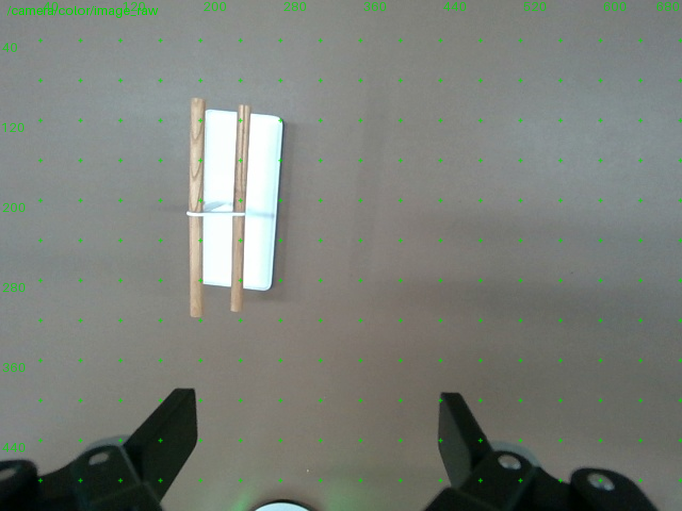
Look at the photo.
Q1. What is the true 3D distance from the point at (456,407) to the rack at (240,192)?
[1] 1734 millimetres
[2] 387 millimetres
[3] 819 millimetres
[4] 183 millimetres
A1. [2]

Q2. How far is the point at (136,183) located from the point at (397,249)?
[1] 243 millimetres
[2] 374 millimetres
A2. [2]

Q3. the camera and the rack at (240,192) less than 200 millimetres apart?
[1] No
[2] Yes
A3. [1]

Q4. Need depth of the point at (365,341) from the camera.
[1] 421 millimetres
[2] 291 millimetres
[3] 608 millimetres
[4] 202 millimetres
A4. [3]

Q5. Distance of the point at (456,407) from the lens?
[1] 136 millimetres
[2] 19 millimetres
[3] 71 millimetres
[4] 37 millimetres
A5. [1]

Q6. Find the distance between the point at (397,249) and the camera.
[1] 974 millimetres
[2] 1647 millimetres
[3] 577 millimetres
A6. [3]

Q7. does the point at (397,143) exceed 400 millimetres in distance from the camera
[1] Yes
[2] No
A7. [1]

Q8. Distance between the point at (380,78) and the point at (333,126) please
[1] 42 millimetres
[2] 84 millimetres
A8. [2]

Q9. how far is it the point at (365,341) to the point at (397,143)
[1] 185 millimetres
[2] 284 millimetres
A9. [2]

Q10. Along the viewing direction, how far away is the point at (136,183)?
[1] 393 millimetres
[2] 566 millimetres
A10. [2]

